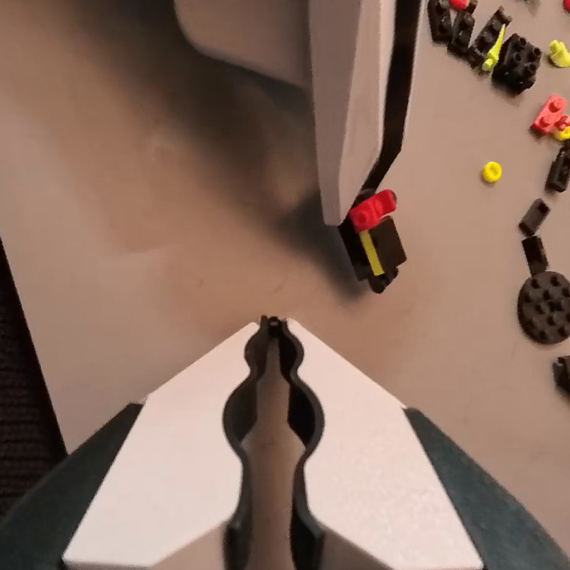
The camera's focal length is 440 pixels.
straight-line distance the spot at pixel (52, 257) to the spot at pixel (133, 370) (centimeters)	4.3
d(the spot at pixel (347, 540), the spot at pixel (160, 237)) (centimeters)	11.7
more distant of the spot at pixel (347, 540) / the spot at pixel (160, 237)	spot at pixel (160, 237)
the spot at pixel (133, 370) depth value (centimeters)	14.0
